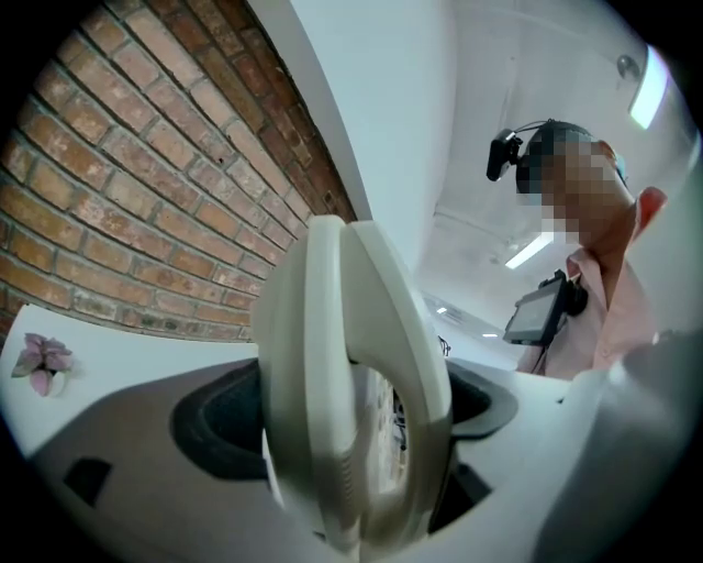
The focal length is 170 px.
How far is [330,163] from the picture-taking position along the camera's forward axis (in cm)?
49.4

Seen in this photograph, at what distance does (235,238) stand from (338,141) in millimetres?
367

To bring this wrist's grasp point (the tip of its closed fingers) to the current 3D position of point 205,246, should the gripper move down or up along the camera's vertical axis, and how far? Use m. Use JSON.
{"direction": "up", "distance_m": 0.129}

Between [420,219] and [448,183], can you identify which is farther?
[448,183]

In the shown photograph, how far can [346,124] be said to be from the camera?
0.309 metres

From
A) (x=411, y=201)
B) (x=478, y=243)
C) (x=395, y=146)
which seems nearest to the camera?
(x=395, y=146)

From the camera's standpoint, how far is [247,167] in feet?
0.997

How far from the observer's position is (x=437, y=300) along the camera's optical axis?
3.922 metres

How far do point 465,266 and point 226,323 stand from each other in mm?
3462

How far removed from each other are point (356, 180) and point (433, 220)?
2255 mm

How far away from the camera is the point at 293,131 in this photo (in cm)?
33.9

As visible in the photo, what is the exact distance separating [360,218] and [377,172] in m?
0.220

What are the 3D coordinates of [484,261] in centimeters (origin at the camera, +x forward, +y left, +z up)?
(237.3, -226.2, 31.4)

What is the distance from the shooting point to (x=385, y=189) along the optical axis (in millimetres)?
612

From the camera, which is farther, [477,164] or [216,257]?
[477,164]

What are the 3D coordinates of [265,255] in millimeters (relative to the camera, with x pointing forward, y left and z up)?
(463, 260, 72)

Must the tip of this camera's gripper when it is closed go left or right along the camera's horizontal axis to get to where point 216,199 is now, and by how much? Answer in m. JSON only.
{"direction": "left", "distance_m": 0.303}

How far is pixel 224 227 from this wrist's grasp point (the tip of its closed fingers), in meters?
0.415

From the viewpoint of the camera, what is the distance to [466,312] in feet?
11.487

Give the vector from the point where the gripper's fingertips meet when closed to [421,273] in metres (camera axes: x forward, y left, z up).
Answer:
(3.452, -1.549, 0.196)

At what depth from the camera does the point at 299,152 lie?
15.32 inches

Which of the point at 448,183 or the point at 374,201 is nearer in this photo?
the point at 374,201

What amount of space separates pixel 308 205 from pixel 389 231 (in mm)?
499

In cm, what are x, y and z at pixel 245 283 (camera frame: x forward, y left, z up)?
(43.9, 31.2, -1.1)

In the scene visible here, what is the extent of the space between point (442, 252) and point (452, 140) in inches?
76.01

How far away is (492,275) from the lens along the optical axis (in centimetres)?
246.8

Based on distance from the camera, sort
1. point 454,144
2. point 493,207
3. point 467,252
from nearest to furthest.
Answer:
point 454,144 → point 493,207 → point 467,252
